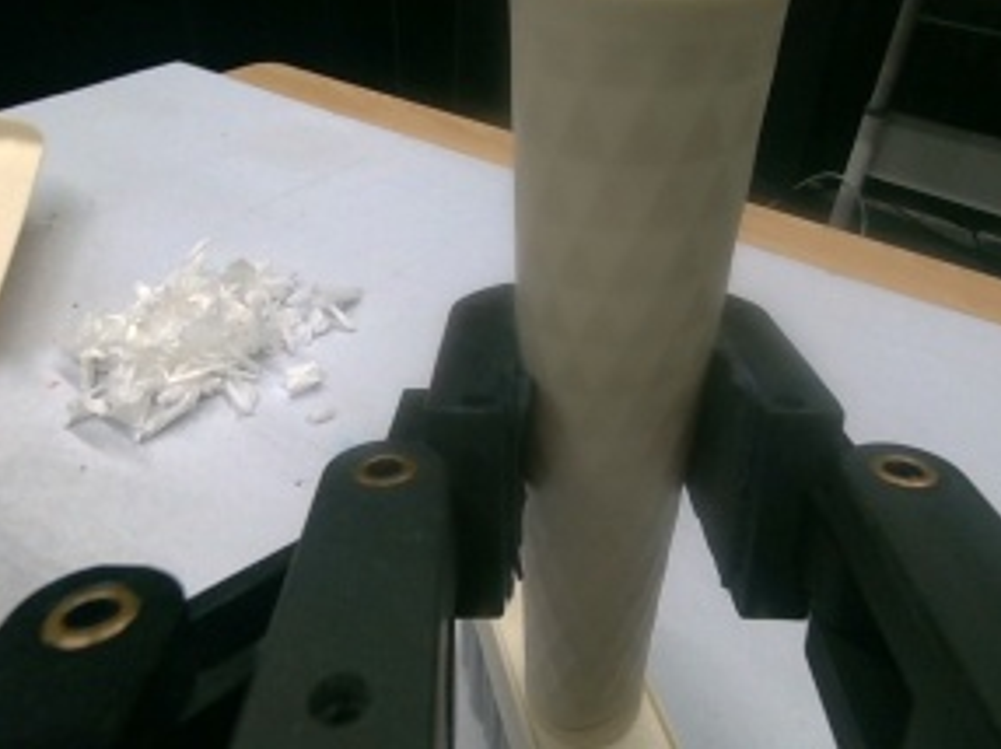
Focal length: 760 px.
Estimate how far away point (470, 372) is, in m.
0.082
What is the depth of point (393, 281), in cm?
41.5
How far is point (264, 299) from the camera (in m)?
0.385
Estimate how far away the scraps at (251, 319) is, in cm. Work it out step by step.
Actual size ≈ 13.4 cm
Endpoints: (78, 367), (358, 290)
Size in pixels = sqrt((358 - 78)^2 + (367 - 290)^2) = 290 px
Distance = focal length * actual size / size in pixels = 760 * 13.4 / 290 = 35.1 cm
